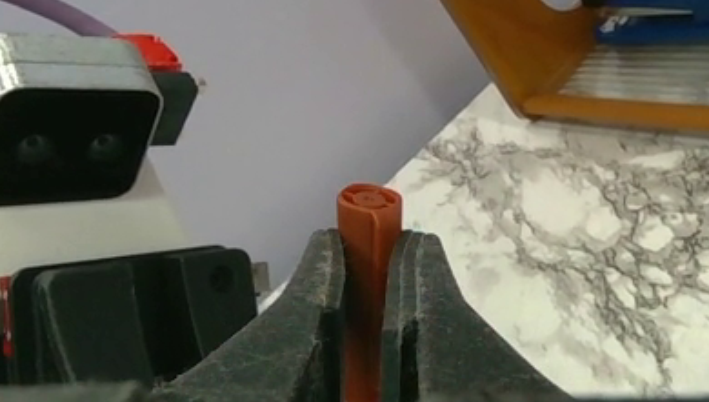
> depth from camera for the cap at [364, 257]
about 13.4cm
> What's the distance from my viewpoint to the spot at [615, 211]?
about 53.0cm
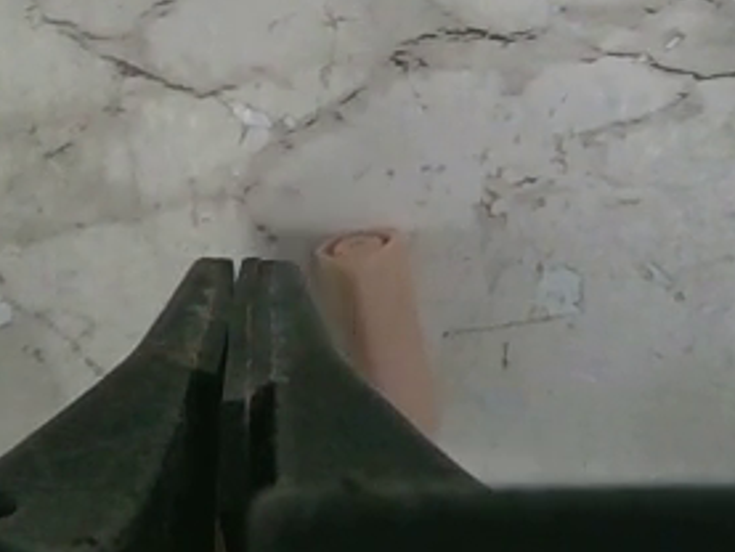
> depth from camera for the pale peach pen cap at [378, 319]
about 16.2cm
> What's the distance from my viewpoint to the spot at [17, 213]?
about 16.4cm
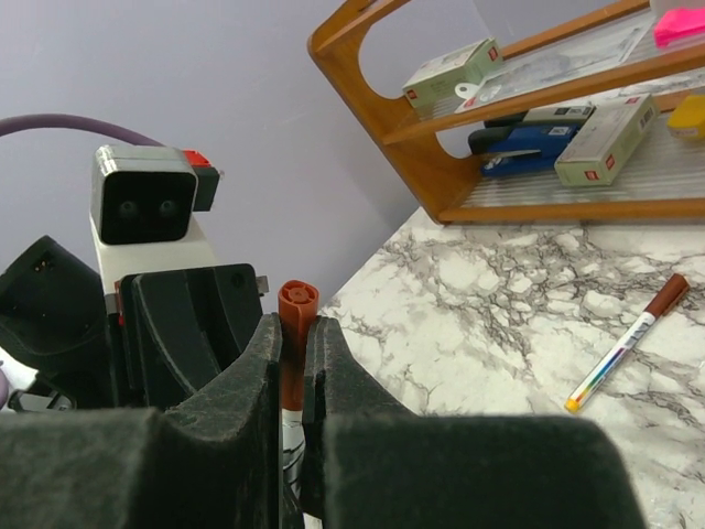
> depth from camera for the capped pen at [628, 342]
about 37.8cm
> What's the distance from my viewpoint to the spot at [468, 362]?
about 47.6cm
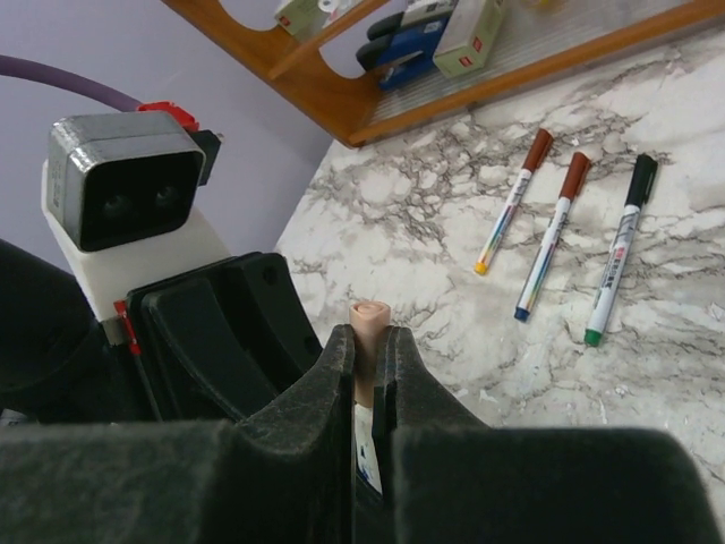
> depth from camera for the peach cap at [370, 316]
about 13.6cm
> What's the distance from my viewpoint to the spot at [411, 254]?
about 49.8cm
